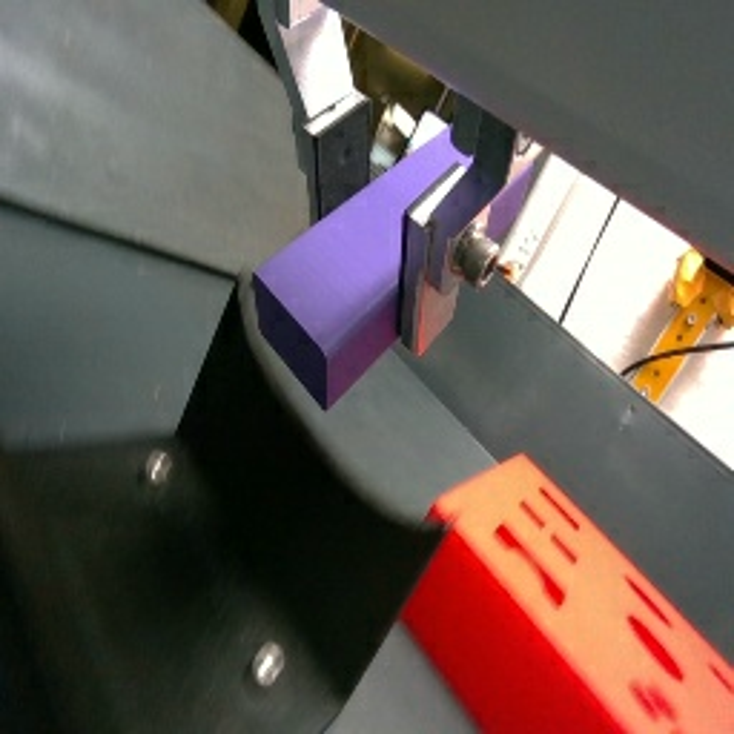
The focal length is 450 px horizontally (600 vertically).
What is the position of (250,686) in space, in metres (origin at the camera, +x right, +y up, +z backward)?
(-0.036, -0.079, -0.146)

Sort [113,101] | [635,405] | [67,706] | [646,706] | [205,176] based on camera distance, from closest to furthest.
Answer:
1. [67,706]
2. [646,706]
3. [113,101]
4. [205,176]
5. [635,405]

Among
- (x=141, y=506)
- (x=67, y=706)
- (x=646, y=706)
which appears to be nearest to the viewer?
(x=67, y=706)

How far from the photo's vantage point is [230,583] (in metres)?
0.17

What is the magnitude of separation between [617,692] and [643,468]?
1.154 ft

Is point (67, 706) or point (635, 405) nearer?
point (67, 706)

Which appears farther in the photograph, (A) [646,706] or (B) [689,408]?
(B) [689,408]

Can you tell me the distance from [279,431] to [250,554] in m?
0.04

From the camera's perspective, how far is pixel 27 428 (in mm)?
173

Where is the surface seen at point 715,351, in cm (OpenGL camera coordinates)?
(43.2, 1.4, -53.6)

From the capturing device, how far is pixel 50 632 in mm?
122

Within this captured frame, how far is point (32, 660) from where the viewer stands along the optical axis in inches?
4.60

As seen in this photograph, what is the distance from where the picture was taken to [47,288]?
24.3cm

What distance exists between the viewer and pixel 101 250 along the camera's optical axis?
0.31m

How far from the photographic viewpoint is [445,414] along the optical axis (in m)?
0.56

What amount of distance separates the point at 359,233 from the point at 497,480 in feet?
0.73

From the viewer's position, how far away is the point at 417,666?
21.3 cm

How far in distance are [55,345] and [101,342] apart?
0.02 meters

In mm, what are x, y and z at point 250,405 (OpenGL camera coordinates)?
(-46, -12, -190)

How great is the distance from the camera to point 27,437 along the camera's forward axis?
170 millimetres

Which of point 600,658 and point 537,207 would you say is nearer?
point 600,658

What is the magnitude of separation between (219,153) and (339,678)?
0.38m

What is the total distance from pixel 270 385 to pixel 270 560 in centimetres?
5.3
